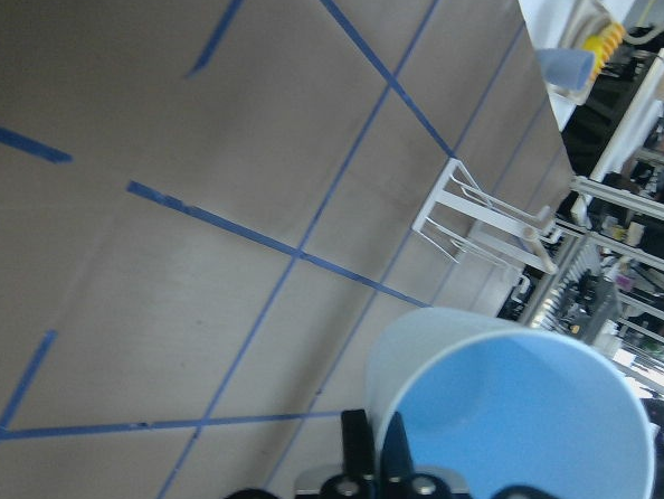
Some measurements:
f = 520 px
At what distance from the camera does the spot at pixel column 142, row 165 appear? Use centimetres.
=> 42.6 centimetres
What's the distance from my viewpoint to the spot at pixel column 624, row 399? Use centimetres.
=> 14.7 centimetres
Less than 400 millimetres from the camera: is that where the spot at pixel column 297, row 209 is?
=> nope
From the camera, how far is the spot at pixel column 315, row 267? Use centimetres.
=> 67.6 centimetres
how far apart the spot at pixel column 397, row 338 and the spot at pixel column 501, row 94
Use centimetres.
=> 78.7 centimetres
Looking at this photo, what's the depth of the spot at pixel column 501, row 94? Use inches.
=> 33.9 inches
